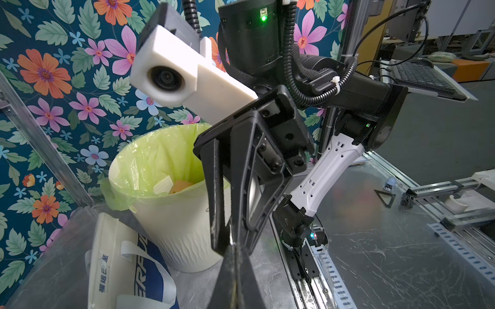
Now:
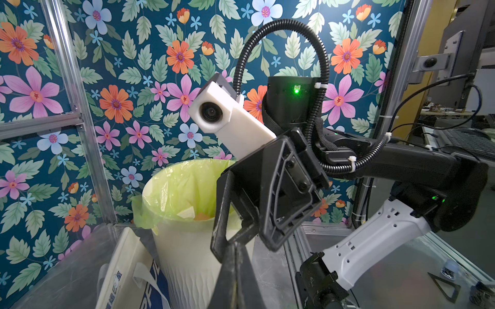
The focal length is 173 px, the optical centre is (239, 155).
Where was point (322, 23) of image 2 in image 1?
out of view
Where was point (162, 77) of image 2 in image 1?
[96, 32]
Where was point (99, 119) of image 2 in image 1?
[30, 96]
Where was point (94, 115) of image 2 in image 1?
[21, 92]
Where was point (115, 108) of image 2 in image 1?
[46, 80]
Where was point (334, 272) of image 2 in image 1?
[302, 208]
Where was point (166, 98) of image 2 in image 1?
[109, 60]
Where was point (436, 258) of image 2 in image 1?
[381, 177]
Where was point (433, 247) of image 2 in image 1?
[381, 168]
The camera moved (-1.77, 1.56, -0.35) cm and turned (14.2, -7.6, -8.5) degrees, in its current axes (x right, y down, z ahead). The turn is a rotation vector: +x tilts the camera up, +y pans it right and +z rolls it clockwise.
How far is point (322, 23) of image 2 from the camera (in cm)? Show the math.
In image 1: out of view, so can't triangulate
Depth by eye ≈ 49.8 cm
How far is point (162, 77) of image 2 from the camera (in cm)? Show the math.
In image 1: (96, 32)
Lens distortion: small, but non-square pixels can throw off triangulation
Depth by eye ≈ 56.4 cm
